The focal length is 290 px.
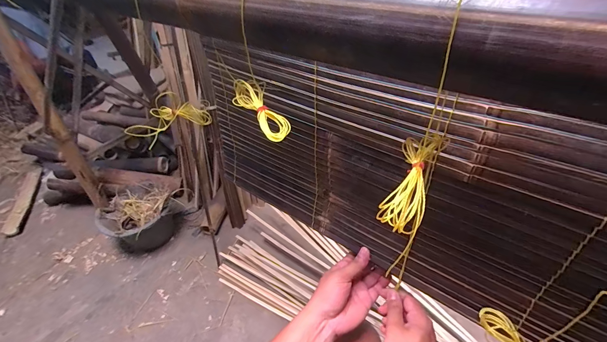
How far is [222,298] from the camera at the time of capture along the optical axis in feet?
3.137

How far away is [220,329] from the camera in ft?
2.928

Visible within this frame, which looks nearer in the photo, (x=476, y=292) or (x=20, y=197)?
(x=476, y=292)

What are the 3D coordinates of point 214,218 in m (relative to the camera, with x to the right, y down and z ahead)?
(-0.355, 0.191, 1.167)

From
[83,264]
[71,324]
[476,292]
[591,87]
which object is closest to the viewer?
[591,87]

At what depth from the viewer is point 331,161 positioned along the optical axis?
423 millimetres

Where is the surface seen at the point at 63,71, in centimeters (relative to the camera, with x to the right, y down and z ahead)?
(-83.5, -34.6, 101.5)

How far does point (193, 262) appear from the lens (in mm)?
1063

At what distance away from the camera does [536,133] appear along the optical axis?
0.250 m

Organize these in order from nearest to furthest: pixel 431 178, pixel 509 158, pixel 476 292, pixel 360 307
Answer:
pixel 509 158 < pixel 431 178 < pixel 476 292 < pixel 360 307

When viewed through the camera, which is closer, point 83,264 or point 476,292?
point 476,292

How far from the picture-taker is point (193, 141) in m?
1.182

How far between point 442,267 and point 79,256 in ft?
4.154

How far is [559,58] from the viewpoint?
0.475ft

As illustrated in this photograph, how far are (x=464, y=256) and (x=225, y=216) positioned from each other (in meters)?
0.990

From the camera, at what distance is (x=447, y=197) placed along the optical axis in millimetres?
342

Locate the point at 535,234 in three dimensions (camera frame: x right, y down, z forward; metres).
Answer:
(0.242, 0.067, 0.304)

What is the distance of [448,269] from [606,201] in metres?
0.200

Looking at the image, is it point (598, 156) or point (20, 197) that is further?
point (20, 197)

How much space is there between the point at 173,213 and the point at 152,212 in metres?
0.166

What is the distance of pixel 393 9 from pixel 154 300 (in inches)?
42.80

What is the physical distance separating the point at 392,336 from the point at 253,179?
1.175ft

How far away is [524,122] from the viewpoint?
0.248 metres
